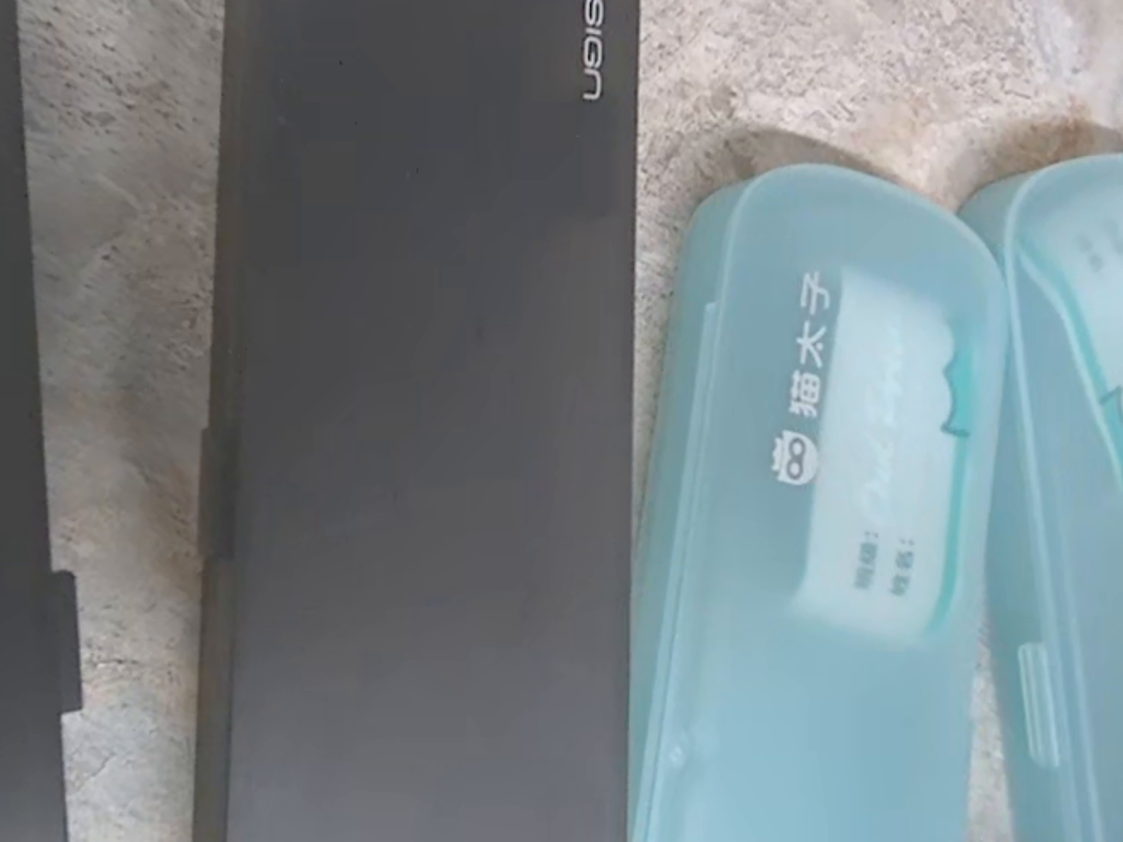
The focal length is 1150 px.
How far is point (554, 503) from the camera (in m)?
0.189
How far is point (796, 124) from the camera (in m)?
0.242
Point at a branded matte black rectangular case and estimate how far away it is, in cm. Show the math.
Location: (424, 240)
Edge pixels: (203, 520), (630, 527)
Apparent span = sqrt((630 - 203)^2 + (527 - 520)^2) = 427 px
Real span: about 7.0 cm
Depth = focal length * real span / apparent span = 1150 * 7.0 / 427 = 18.9 cm
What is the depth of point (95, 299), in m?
0.182
